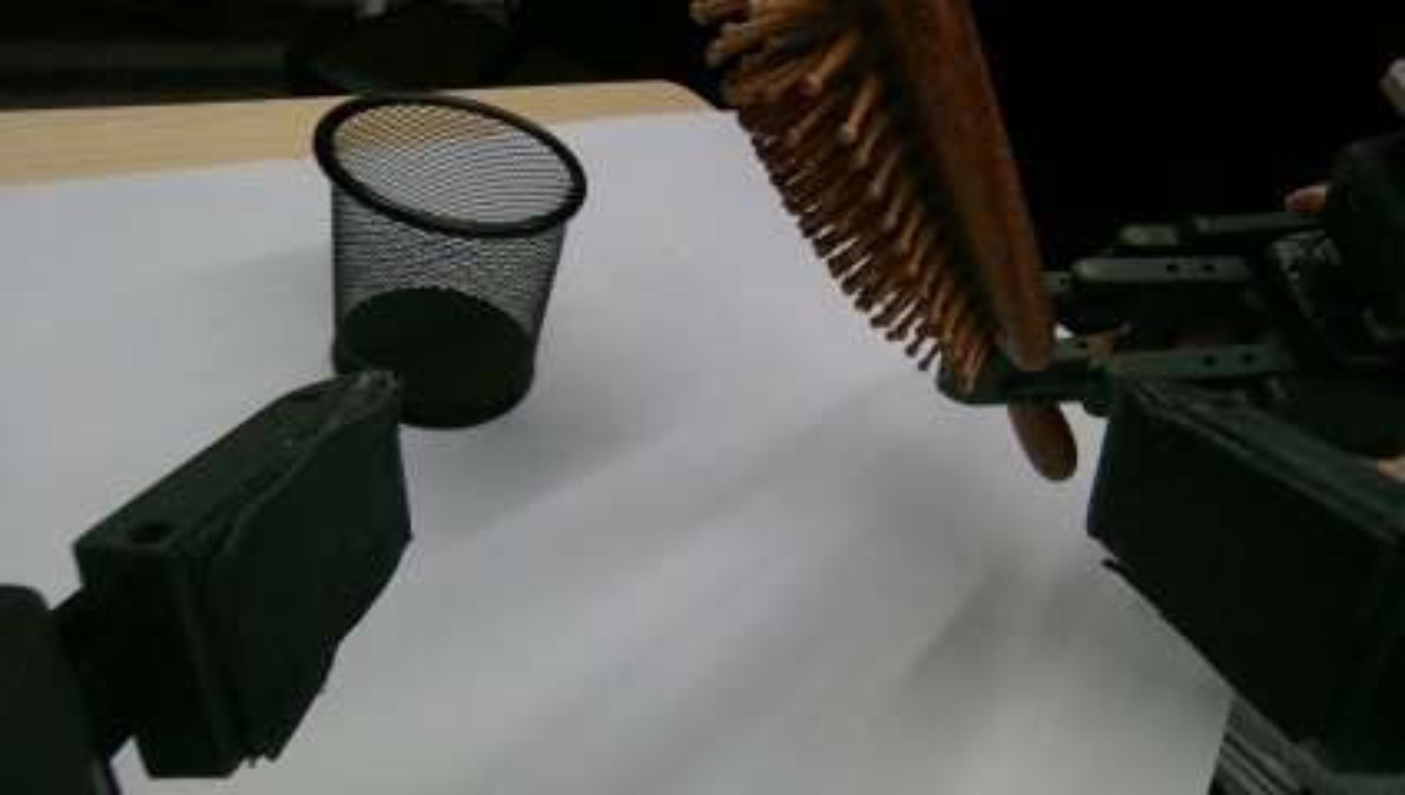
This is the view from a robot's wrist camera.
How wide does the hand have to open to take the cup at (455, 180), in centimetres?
Around 7.6cm.
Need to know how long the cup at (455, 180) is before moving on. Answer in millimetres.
Around 126mm.
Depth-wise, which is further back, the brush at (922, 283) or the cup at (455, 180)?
The cup.
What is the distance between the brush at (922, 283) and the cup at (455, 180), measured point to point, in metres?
Around 0.201m.
